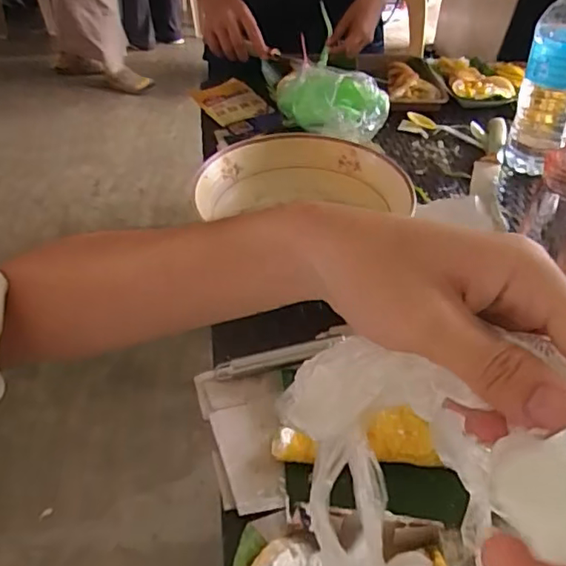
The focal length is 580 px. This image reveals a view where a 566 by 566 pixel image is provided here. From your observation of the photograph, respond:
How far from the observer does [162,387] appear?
133.8 centimetres

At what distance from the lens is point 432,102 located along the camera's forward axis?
937 mm

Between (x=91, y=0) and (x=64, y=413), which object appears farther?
(x=91, y=0)

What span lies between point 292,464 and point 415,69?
80.0 cm

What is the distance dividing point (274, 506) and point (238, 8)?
2.290ft

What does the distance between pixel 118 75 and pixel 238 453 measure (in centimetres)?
260.5

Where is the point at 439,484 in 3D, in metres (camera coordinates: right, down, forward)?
(0.121, 0.151, 0.444)

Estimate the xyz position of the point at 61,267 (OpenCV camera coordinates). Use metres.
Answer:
(-0.127, -0.011, 0.352)

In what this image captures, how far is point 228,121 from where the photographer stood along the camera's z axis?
90.5 cm

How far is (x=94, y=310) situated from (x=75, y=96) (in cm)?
264.4

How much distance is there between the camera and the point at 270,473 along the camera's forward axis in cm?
45.9

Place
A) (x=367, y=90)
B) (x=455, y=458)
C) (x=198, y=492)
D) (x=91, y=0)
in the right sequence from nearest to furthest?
(x=455, y=458) < (x=367, y=90) < (x=198, y=492) < (x=91, y=0)

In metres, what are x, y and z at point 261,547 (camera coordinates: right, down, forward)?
(-0.010, 0.156, 0.362)

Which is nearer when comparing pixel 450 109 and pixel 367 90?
pixel 367 90

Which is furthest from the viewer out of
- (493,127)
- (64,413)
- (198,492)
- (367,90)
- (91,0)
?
(91,0)

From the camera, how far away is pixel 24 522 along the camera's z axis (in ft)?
3.935

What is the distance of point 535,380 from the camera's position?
20.2cm

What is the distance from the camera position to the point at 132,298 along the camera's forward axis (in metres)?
0.331

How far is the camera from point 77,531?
1.158 metres

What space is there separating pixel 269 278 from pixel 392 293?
78mm

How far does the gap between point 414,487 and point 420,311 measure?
28.5cm

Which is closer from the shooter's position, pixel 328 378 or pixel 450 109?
pixel 328 378

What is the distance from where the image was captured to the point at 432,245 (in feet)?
0.728
